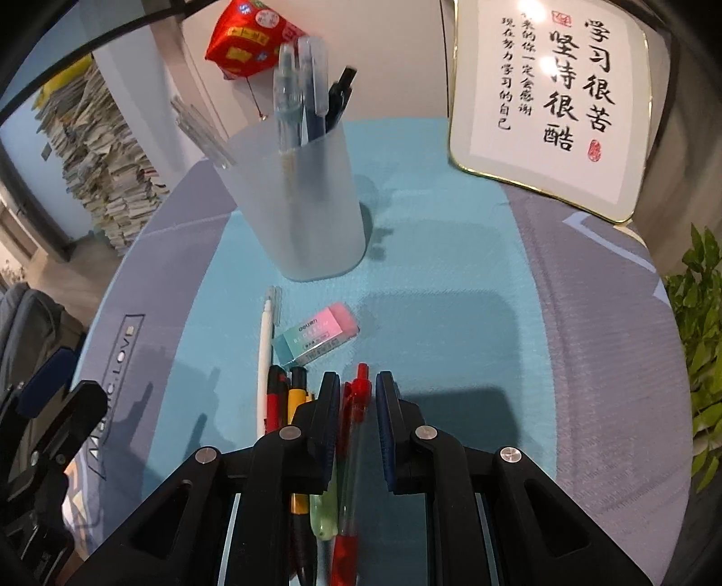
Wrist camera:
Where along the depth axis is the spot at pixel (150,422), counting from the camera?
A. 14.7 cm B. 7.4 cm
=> A
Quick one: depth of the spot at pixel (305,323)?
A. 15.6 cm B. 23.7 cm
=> A
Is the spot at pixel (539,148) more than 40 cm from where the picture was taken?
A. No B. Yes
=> A
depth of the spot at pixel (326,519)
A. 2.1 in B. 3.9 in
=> B
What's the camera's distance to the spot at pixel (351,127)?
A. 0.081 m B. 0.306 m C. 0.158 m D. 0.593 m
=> B
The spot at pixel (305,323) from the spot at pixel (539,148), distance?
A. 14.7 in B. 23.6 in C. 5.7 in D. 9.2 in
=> D
